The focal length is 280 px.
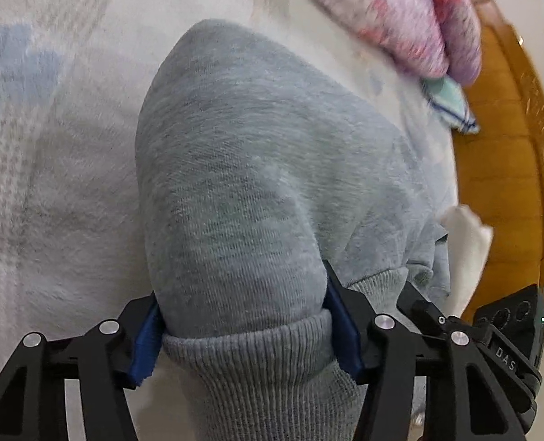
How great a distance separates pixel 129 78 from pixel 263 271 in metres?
0.186

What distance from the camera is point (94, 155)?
0.158 m

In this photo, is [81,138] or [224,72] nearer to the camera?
[224,72]

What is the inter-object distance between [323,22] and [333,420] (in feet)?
1.691

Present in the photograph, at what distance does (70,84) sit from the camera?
0.140 metres

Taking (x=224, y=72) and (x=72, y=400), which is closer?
(x=224, y=72)

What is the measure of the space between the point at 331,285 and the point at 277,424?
0.059m

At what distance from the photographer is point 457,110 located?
0.873 metres

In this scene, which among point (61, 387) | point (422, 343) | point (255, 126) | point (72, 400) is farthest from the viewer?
point (72, 400)

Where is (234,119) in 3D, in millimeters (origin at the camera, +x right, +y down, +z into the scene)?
(-14, -38, 99)

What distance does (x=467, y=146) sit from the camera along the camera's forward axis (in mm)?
972

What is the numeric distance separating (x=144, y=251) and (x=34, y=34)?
0.194m

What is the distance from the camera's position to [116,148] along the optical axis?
6.65 inches

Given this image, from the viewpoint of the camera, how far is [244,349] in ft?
0.259

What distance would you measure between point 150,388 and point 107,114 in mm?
215

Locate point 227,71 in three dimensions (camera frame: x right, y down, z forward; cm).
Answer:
(-1.8, -6.4, 10.5)

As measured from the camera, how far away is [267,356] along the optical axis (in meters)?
0.080

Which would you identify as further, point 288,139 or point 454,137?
point 454,137

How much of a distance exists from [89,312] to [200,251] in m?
0.133

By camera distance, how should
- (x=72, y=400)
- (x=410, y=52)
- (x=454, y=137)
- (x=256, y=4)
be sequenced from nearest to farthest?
1. (x=72, y=400)
2. (x=256, y=4)
3. (x=410, y=52)
4. (x=454, y=137)

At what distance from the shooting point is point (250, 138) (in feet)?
0.322

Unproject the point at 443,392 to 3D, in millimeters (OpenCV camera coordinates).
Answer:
(51, 50, 57)

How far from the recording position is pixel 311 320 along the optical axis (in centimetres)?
8.8
